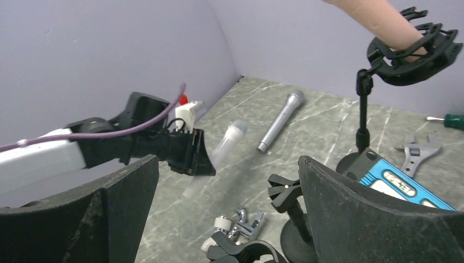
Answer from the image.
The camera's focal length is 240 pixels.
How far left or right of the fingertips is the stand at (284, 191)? Maybe 7.1 cm to the right.
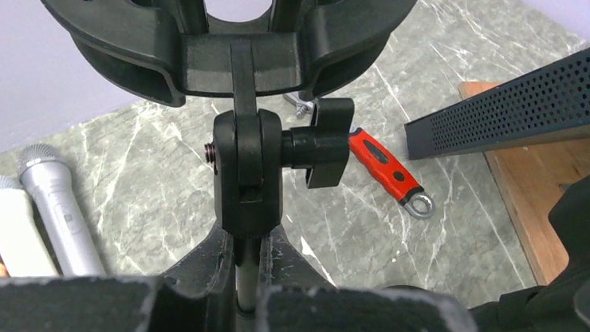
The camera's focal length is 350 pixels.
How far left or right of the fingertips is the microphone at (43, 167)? Maybe 23.1 cm to the left.
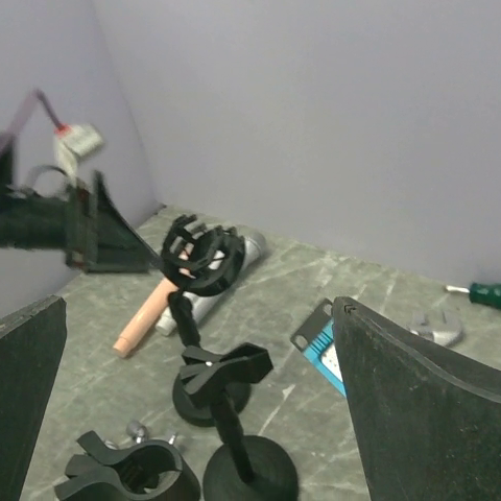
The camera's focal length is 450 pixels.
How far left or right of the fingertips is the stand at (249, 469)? Maybe 4.5 cm to the right.
